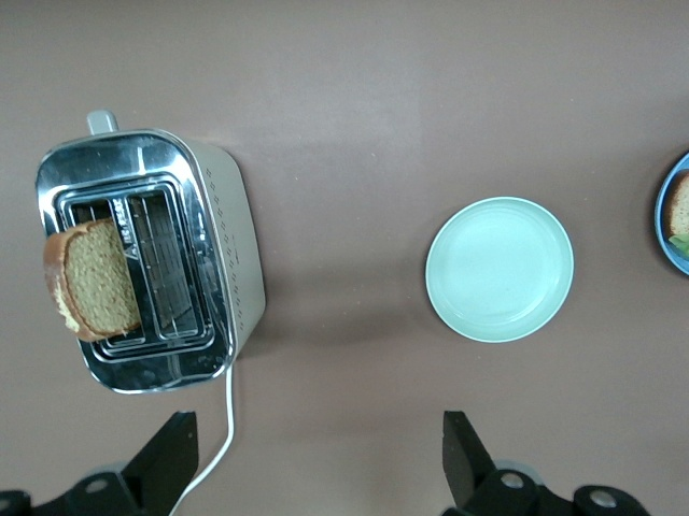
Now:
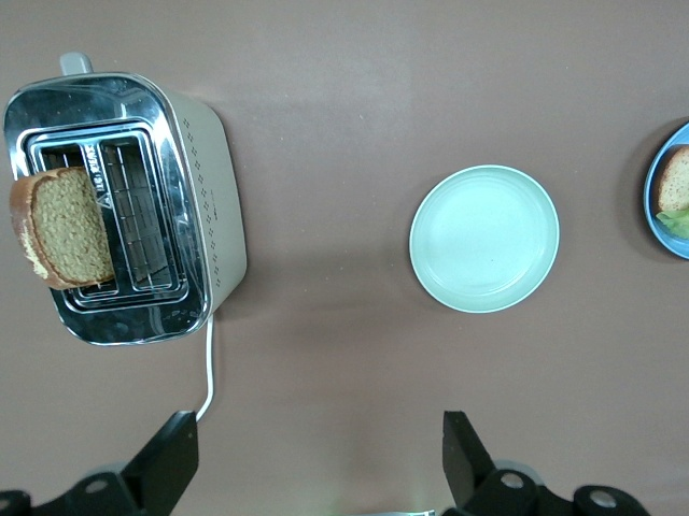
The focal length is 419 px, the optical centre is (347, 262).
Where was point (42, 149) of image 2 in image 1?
[72, 205]
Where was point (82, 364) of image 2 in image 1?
[102, 407]
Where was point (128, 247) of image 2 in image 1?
[154, 295]
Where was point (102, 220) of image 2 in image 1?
[128, 270]
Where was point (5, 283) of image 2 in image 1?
[27, 328]
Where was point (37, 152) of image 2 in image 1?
[67, 207]
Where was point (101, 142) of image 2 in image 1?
[128, 195]
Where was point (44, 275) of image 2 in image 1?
[75, 329]
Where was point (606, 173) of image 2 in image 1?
[616, 200]
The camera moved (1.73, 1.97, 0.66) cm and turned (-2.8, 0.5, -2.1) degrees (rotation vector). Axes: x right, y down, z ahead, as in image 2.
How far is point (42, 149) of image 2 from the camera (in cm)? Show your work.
Same point in image 1: (72, 205)
Lens distortion: small
Without the rotation = (72, 205) rotated by (2.8, -0.5, 2.1) degrees = (67, 173)
Disparity in x = 67 − 42 = 25 px
Pixels from centre = 67 − 347 = -280 px
Depth = (focal length × move right − pixels from centre × move ahead) / disparity = (419 × 1.73 − (-280) × 0.66) / 25 = (724.87 − (-184.8)) / 25 = 909.67 / 25 = 36.4 cm
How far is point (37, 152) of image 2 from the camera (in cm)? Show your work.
Same point in image 1: (67, 207)
Lens distortion: small
Without the rotation = (67, 207) rotated by (2.8, -0.5, 2.1) degrees = (62, 175)
Disparity in x = 62 − 37 = 25 px
Pixels from centre = 62 − 347 = -285 px
Depth = (focal length × move right − pixels from centre × move ahead) / disparity = (419 × 1.73 − (-285) × 0.66) / 25 = (724.87 − (-188.1)) / 25 = 912.97 / 25 = 36.5 cm
